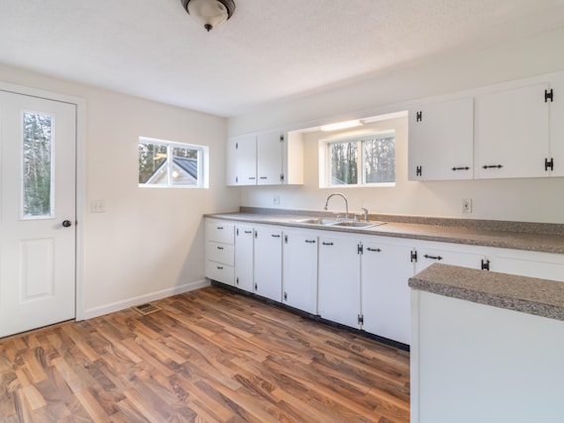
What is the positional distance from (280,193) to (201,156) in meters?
1.19

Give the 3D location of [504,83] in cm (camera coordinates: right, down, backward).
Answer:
(156, -90, -209)

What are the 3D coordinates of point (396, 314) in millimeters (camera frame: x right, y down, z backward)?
(886, 793, -2294)

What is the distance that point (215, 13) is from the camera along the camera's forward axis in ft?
5.50

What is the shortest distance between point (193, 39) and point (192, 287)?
2.83m

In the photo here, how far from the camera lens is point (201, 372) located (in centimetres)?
206

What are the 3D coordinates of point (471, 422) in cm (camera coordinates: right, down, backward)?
(52, 58, -81)

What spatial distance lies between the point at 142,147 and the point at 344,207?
240cm

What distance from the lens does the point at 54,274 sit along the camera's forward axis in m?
2.80

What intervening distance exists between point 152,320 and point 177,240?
1.04 meters

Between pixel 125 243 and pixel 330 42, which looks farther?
pixel 125 243

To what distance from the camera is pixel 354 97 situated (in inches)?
116

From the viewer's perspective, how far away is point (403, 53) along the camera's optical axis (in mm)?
2286

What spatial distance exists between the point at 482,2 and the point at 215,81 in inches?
83.3

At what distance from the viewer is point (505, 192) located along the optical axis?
7.53 ft

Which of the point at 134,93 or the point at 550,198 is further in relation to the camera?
the point at 134,93

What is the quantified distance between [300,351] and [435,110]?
217 centimetres

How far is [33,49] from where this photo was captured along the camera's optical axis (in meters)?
2.22

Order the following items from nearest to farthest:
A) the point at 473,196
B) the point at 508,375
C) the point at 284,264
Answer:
1. the point at 508,375
2. the point at 473,196
3. the point at 284,264

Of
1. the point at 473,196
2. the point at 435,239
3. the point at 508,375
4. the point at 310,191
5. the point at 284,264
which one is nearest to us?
the point at 508,375

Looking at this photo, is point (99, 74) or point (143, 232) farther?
point (143, 232)

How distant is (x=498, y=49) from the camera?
7.08 feet

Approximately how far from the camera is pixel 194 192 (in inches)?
152
